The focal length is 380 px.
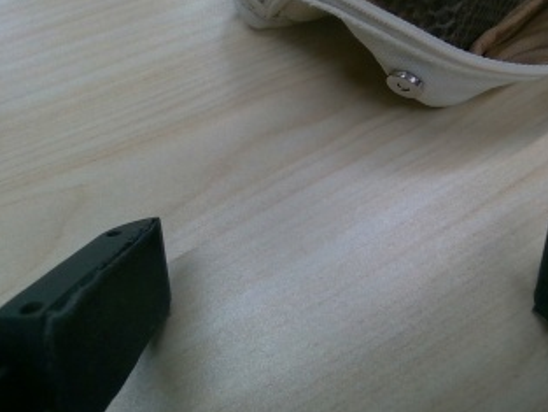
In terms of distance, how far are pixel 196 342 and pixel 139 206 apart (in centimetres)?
4.8

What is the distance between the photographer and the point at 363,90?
0.140 m

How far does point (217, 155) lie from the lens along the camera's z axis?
0.133m

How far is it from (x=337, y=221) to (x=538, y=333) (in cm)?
6.6

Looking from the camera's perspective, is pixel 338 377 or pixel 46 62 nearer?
pixel 338 377

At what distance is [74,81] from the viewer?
15.1cm

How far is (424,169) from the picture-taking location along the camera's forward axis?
124mm

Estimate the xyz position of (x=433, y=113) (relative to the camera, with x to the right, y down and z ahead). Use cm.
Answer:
(5.8, -3.4, 13.3)

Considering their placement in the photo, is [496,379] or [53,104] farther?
[53,104]

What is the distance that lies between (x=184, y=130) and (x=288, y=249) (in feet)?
0.189

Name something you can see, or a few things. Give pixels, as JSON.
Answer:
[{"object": "metal snap", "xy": [403, 81]}]

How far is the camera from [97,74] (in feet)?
0.498

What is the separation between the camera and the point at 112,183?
0.131 m

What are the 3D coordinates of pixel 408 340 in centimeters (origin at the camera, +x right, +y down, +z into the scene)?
(3.8, 3.8, 10.3)

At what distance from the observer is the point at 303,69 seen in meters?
0.145

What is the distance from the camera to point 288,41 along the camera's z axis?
0.152 meters

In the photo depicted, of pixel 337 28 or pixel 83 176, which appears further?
pixel 337 28
